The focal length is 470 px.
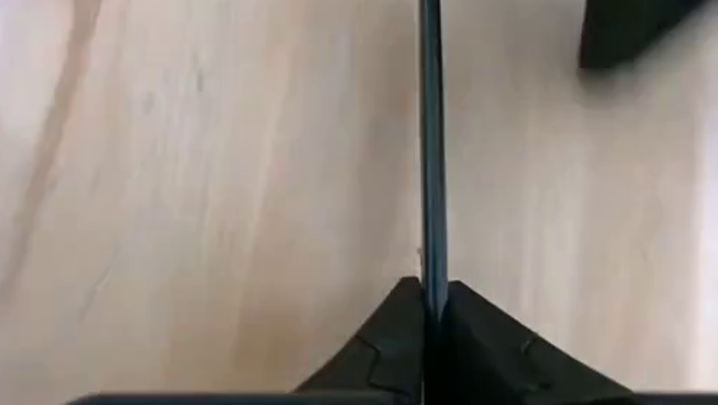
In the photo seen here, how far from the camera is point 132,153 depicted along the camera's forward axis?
0.336 feet

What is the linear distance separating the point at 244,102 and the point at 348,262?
4.4 centimetres

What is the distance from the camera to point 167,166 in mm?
104

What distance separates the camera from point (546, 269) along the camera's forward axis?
126mm

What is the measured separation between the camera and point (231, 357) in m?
0.10

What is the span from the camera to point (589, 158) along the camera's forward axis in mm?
137

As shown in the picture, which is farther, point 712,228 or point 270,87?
point 712,228

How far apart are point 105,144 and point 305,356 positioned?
0.06 metres

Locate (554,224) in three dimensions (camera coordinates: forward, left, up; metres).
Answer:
(0.129, -0.055, -0.006)

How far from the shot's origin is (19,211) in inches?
3.72

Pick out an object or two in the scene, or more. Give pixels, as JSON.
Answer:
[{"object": "sachet", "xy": [431, 266]}]

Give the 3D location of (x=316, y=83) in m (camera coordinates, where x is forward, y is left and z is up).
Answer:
(0.118, 0.010, 0.029)

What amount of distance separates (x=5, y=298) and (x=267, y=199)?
5.3 centimetres

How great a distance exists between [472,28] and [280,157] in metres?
0.07

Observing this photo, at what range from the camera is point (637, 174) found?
0.465 ft

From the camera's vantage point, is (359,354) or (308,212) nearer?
(359,354)

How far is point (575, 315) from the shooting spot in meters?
0.13

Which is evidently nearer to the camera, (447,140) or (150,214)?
(150,214)
